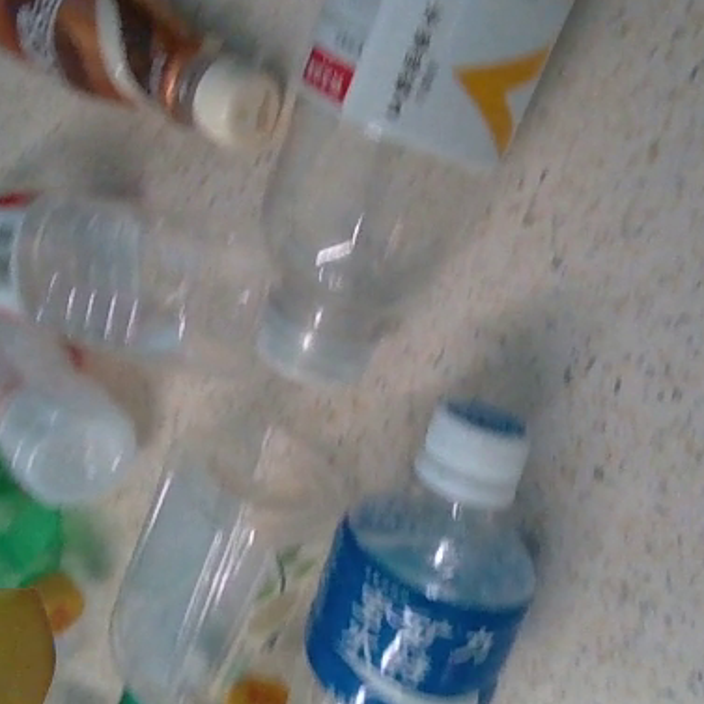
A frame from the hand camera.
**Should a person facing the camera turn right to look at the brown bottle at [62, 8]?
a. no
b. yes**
b.

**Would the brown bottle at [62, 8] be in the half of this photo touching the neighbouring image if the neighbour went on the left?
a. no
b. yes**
b.

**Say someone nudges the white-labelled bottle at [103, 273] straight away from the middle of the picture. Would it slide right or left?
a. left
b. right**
a.

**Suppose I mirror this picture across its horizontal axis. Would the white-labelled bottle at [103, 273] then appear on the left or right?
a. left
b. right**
a.

